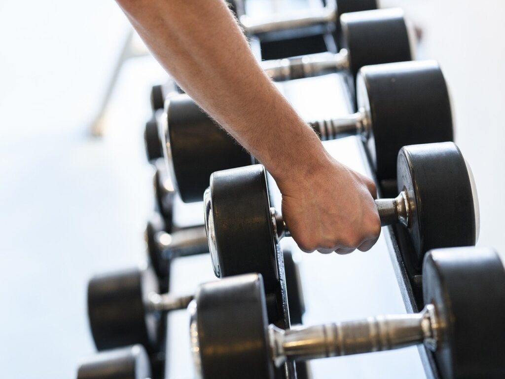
The true length of the chrome dumbbell handle near [355, 336], not its pixel size, is 14.1 cm.
Along its longest axis, the dumbbell near [375, 121] measures 31.6 cm.
